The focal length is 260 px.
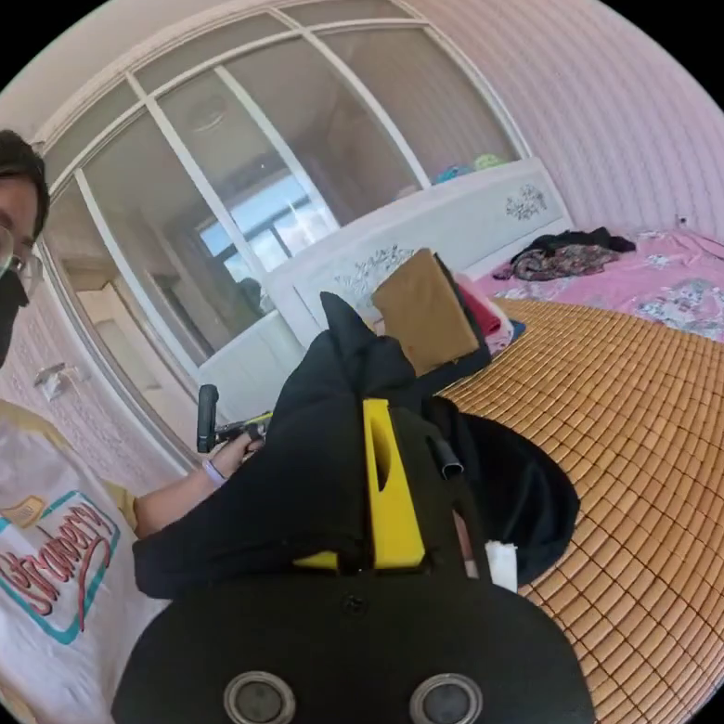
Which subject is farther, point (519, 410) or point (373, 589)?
point (519, 410)

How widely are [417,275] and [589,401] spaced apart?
0.51m

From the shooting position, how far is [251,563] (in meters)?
0.05

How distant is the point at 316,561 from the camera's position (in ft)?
0.17

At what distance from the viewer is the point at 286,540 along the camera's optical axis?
5.4 cm

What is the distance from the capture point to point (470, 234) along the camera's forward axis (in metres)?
1.31

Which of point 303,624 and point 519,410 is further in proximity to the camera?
point 519,410

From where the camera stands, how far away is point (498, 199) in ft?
4.26

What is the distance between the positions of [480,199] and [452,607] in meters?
1.73

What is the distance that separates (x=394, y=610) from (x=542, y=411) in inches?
19.01

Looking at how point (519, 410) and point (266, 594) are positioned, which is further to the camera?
point (519, 410)

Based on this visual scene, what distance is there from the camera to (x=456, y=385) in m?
0.59

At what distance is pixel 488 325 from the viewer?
2.109 feet

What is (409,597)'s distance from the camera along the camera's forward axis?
3.8 centimetres

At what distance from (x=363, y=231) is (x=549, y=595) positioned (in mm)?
1339

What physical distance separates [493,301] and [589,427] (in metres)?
0.70

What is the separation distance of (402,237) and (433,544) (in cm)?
136.1

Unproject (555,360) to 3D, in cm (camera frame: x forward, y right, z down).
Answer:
(48.2, 42.3, -1.6)

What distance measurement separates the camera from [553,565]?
19.0 cm

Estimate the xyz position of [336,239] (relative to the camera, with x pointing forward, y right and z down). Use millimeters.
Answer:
(1140, -114, -569)

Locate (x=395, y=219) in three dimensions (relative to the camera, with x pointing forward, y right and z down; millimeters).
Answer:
(1195, 166, -706)
